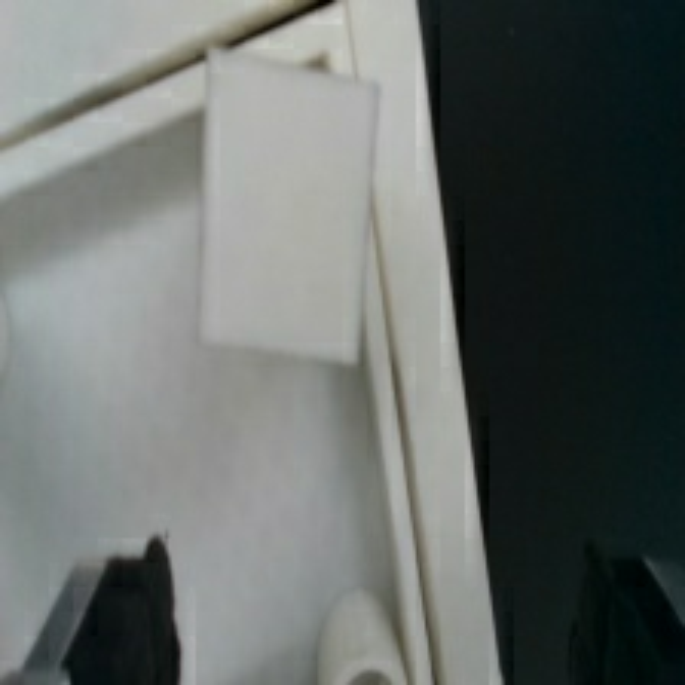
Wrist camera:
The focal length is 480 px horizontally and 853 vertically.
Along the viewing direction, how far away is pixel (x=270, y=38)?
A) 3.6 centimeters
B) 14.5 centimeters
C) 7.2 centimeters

B)

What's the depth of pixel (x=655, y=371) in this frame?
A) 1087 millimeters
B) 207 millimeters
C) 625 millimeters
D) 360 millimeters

B)

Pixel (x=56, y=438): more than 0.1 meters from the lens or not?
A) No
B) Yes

B)

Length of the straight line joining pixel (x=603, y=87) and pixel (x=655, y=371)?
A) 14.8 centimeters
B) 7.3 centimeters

B)

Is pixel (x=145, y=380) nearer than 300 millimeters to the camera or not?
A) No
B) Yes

B)

